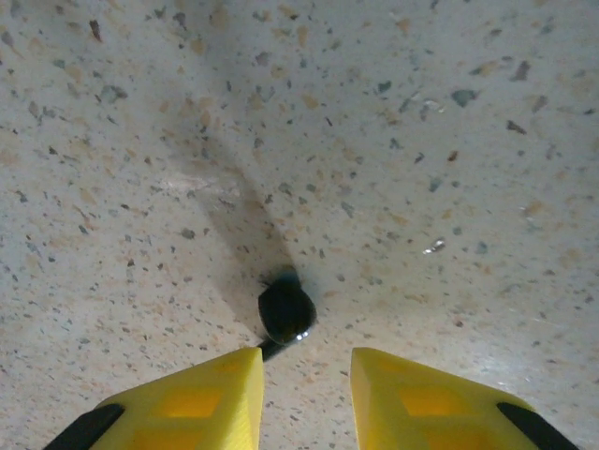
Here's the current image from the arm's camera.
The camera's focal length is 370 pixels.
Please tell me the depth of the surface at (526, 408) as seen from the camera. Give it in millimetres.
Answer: 61
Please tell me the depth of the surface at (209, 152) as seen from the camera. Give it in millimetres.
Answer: 82
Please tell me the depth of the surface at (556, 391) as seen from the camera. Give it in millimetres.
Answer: 109
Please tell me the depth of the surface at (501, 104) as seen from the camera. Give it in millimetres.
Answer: 68
